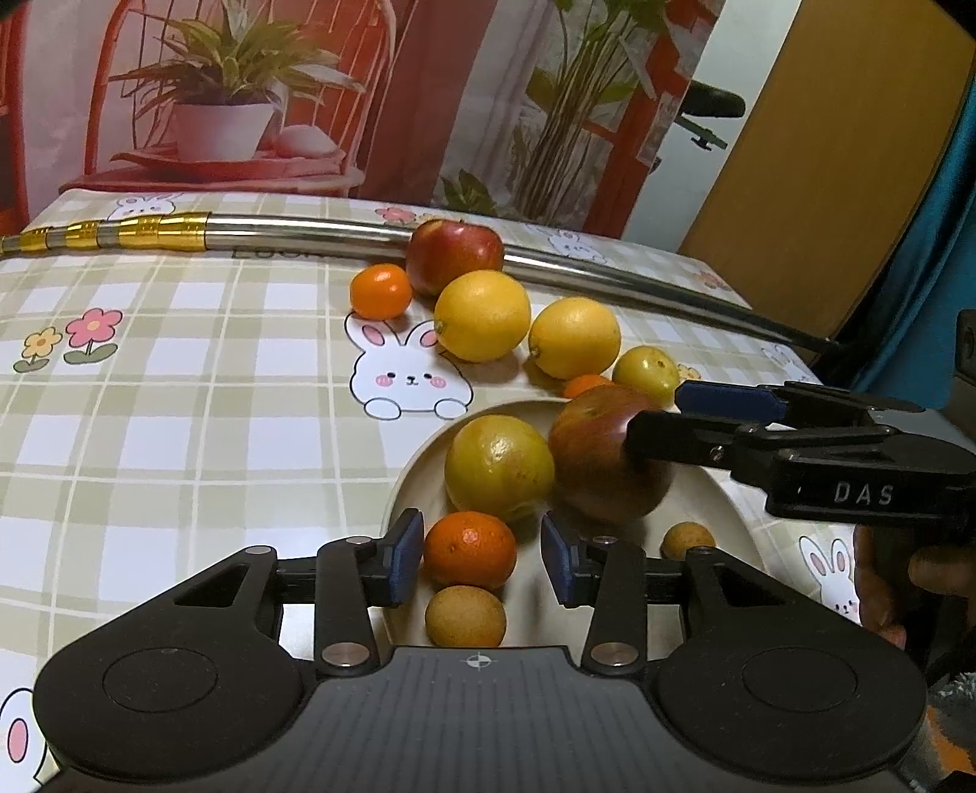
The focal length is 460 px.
Q: Exceeds 0.64in in width: the small orange at <381, 293>? Reply YES or NO.
A: YES
